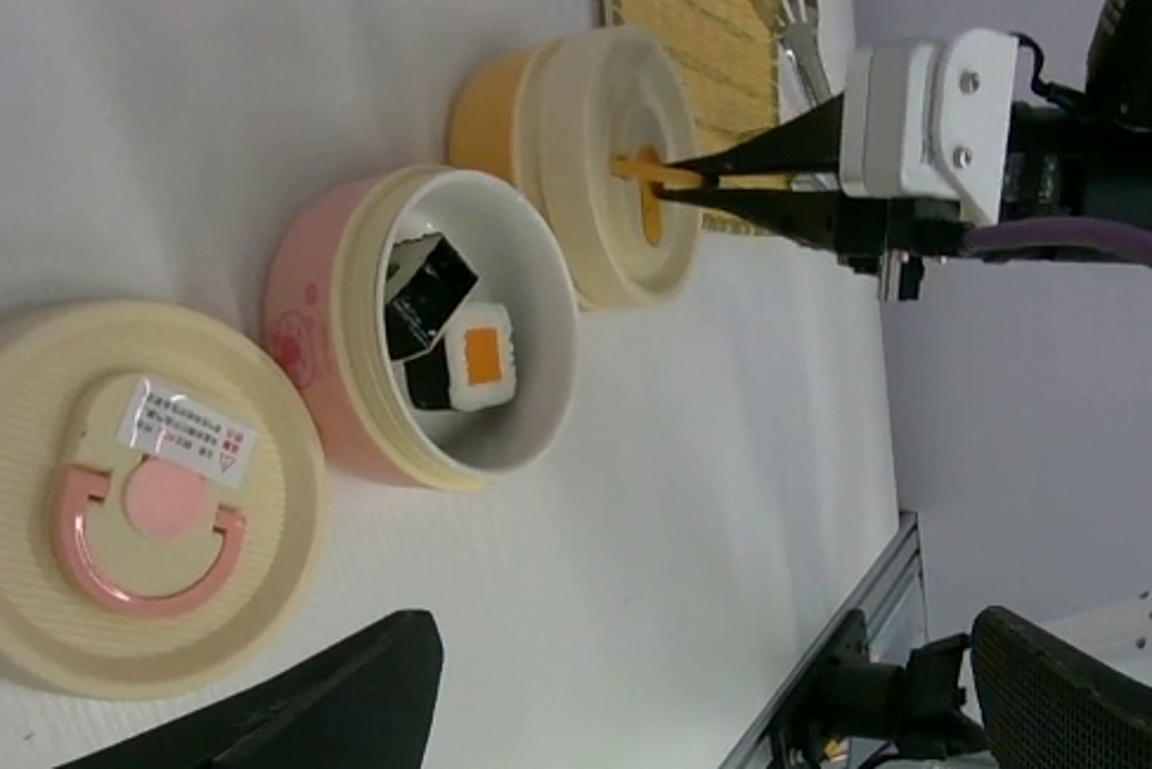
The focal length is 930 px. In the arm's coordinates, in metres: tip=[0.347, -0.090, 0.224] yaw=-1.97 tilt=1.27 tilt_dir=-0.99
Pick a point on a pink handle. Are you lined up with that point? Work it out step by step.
Pink handle: pixel (81, 488)
Going straight down, the gripper lands at: (80, 602)
Gap right in the picture: about -0.001 m
Gap up in the picture: about 0.031 m
Picture right, in the arm's axes = (cos(yaw), sin(yaw)) = (cos(-1.97), sin(-1.97)) = (-0.389, -0.921)
Picture up, in the arm's axes = (-sin(yaw), cos(yaw)) = (0.921, -0.389)
Move = gap right * picture right + gap up * picture up = -0.001 * (-0.389, -0.921) + 0.031 * (0.921, -0.389) = (0.029, -0.011) m
Goal = tip + move = (0.347, -0.090) + (0.029, -0.011) = (0.376, -0.101) m
Length of the move = sqrt(0.029^2 + (-0.011)^2) = 0.031 m
Lined up (within 0.02 m)? 0.031 >= 0.02, so no
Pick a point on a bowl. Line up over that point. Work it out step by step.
Bowl: pixel (325, 304)
Going straight down, the gripper lands at: (80, 602)
Gap right in the picture: about 0.056 m
Gap up in the picture: about 0.091 m
Picture right, in the arm's axes = (cos(yaw), sin(yaw)) = (cos(-1.97), sin(-1.97)) = (-0.389, -0.921)
Picture up, in the arm's axes = (-sin(yaw), cos(yaw)) = (0.921, -0.389)
Move = gap right * picture right + gap up * picture up = 0.056 * (-0.389, -0.921) + 0.091 * (0.921, -0.389) = (0.062, -0.087) m
Goal = tip + move = (0.347, -0.090) + (0.062, -0.087) = (0.409, -0.177) m
Length of the move = sqrt(0.062^2 + (-0.087)^2) = 0.107 m
Lined up to begin with (within 0.02 m)? 0.107 >= 0.02, so no
